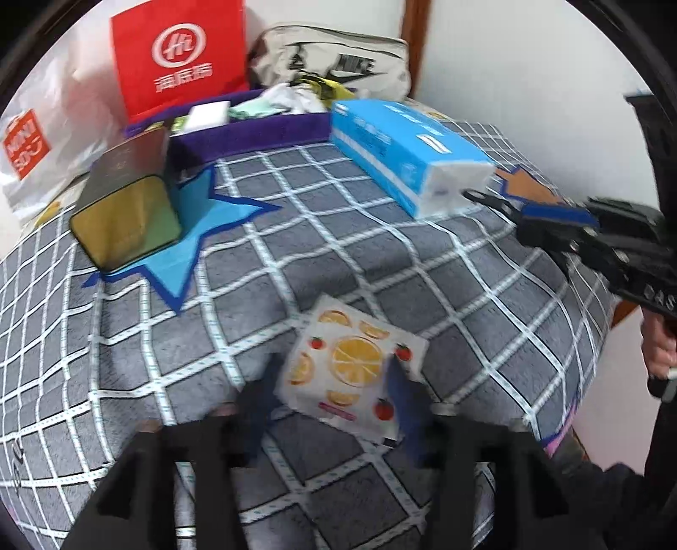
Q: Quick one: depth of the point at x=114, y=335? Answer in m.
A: That's 0.117 metres.
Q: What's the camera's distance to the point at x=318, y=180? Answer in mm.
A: Depth: 217 millimetres.
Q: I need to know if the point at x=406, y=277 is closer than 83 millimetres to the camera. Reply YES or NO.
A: NO.
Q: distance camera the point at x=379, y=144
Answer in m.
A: The camera is 0.190 metres from the point at x=379, y=144.
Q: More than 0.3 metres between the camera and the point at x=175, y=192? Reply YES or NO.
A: NO.
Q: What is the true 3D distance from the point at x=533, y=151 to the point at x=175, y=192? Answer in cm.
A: Roughly 68.6 centimetres in a straight line.
